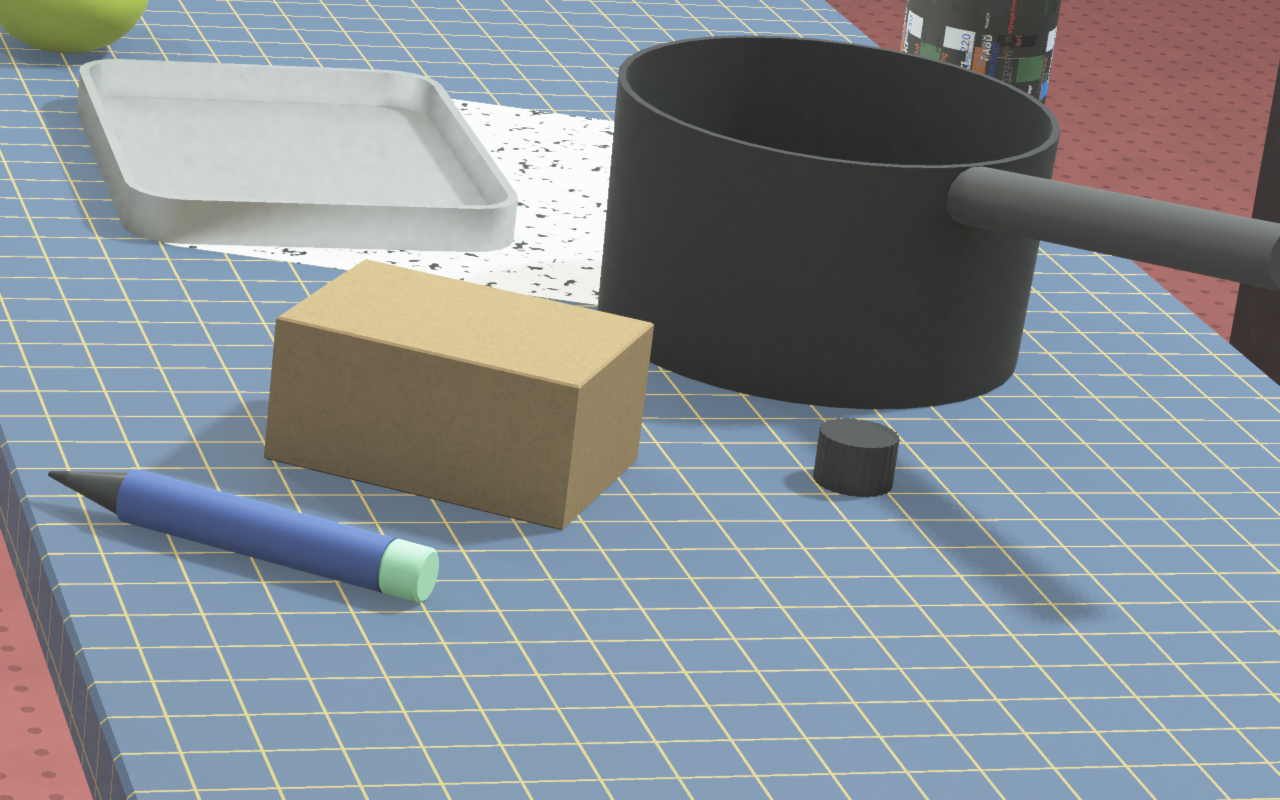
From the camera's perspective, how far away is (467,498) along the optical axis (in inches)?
51.54

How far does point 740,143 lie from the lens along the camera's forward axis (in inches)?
55.71

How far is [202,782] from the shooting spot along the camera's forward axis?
1097 mm

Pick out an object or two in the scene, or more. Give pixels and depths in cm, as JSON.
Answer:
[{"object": "pot", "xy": [854, 237], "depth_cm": 141.8}, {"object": "cap", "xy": [856, 457], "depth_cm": 135.7}]

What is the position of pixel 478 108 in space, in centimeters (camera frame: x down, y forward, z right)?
(-13.1, 175.6, -7.3)

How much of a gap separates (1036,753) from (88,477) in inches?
12.64

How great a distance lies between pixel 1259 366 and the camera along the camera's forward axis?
216.4 centimetres

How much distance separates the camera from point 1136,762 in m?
1.182

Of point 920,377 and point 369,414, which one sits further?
point 920,377

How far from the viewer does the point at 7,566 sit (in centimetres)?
292.4

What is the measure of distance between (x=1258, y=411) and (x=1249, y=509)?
0.107m

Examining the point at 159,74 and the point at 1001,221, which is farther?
the point at 159,74

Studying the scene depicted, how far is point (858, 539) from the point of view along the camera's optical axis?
1.325 m

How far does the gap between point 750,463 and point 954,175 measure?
0.134 m

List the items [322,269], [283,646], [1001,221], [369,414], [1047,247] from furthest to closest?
[1047,247] > [322,269] > [1001,221] > [369,414] > [283,646]

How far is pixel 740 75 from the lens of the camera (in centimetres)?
156.0

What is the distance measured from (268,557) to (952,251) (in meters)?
0.319

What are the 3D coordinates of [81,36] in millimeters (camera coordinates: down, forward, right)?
(-162, 1738, -249)
